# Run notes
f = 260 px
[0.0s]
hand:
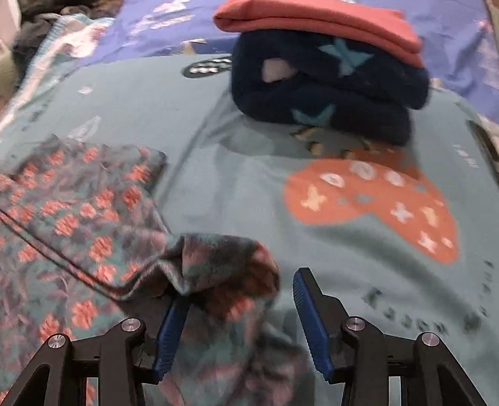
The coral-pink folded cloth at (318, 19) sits 6.7 inches from the camera.
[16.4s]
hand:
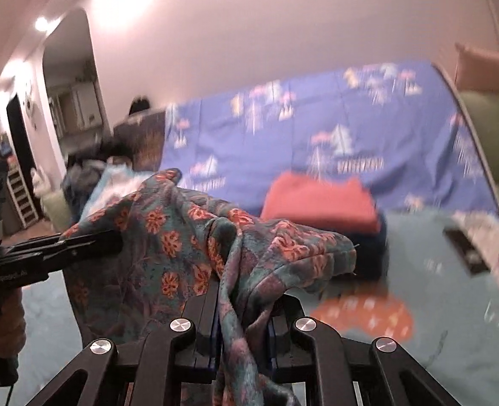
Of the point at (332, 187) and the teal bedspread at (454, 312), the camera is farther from the point at (332, 187).
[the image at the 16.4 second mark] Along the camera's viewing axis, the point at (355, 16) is 39.1 inches out.
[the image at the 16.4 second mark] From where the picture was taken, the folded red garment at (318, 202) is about 16.0 inches away.
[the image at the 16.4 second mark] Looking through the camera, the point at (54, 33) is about 69.0 inches away.
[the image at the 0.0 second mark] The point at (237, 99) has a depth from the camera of 9.3 inches.
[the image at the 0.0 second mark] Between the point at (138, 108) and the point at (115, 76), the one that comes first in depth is the point at (138, 108).
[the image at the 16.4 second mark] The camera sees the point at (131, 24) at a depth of 55.9 inches.
